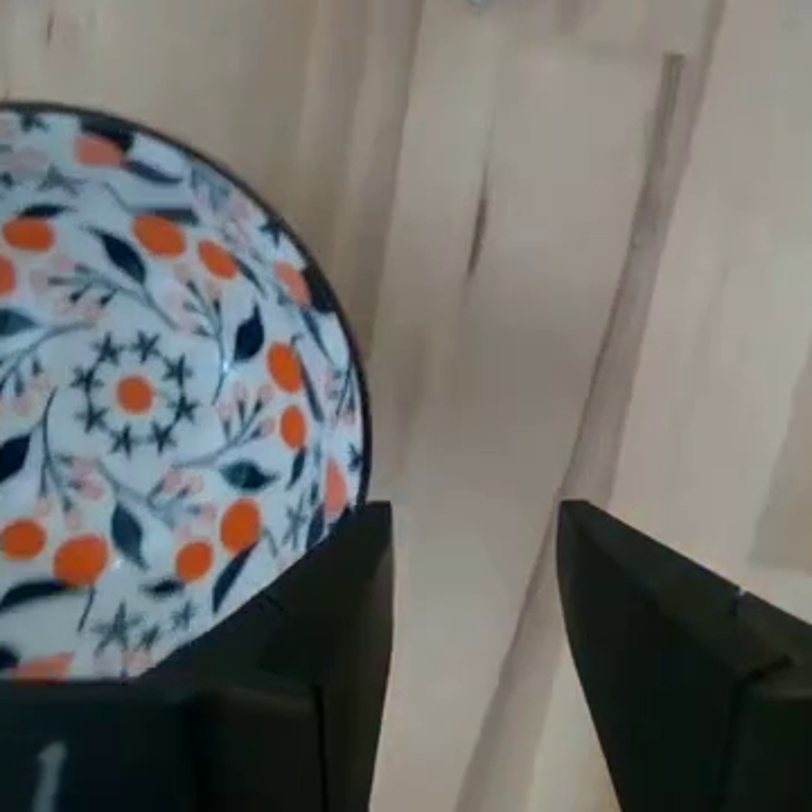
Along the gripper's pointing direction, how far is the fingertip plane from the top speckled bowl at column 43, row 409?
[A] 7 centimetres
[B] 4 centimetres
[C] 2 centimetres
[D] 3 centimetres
[A] 7 centimetres

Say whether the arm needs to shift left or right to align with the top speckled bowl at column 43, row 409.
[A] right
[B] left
[B] left

